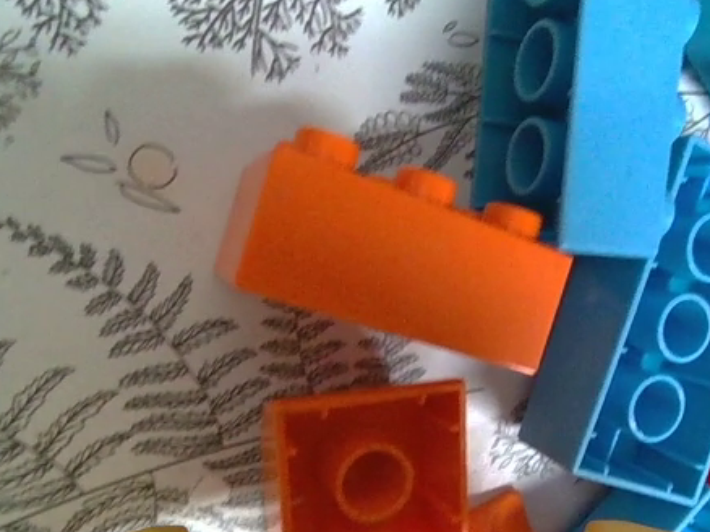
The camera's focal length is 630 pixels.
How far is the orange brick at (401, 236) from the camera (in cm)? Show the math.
Real size ≈ 2.3 cm
Edges: (375, 326), (421, 169)
Size in pixels = √((421 − 375)² + (326 − 169)²) = 164 px
Depth = focal length × real size / size in pixels = 630 × 2.3 / 164 = 8.8 cm
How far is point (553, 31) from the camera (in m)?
0.101
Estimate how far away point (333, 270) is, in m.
0.084
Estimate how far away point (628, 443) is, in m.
0.125
